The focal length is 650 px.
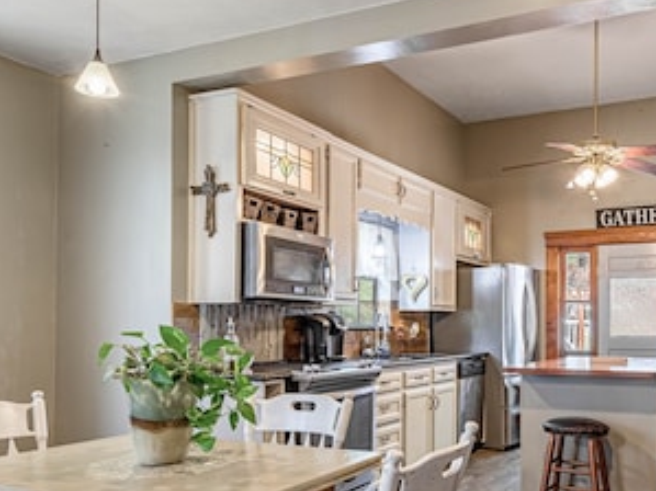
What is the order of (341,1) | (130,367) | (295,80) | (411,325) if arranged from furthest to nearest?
(411,325), (295,80), (341,1), (130,367)

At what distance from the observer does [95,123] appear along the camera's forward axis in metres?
4.40

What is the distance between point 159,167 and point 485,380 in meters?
3.42

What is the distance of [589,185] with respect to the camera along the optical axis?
426 centimetres

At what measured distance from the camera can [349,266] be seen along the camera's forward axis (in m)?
4.82

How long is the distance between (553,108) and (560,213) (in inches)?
42.5

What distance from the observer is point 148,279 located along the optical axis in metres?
4.01

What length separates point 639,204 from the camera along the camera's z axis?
6.11 meters

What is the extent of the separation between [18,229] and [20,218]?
7 cm

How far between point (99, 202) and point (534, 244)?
4.27 m

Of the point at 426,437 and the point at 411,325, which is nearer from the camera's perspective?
the point at 426,437

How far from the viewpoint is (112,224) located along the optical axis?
422cm

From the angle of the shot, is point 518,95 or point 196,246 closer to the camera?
point 196,246

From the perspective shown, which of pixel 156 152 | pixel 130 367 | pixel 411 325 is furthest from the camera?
pixel 411 325

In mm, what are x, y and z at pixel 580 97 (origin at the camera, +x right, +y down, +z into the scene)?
(2474, -1434, 6270)

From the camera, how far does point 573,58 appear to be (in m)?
5.31

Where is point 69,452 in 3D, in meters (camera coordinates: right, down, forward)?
(-0.81, 0.67, 2.17)

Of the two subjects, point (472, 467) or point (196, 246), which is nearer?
point (196, 246)

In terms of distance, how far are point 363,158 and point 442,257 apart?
56.0 inches

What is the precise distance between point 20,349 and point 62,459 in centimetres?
238

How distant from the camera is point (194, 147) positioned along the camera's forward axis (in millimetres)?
4104

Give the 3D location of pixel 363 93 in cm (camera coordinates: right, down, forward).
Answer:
(33, -124, 565)

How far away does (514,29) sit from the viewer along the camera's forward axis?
124 inches
